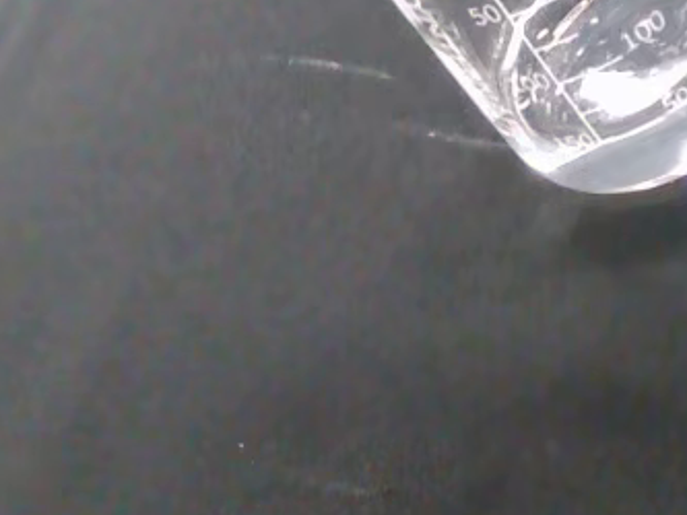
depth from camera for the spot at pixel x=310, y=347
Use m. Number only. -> 0.277
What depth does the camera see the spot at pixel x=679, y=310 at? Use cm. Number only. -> 22.3
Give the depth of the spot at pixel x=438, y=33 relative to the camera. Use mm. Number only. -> 227
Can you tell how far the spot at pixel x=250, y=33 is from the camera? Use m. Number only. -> 0.362
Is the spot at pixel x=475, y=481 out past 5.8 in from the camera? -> yes
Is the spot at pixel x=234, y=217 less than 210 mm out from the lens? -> no
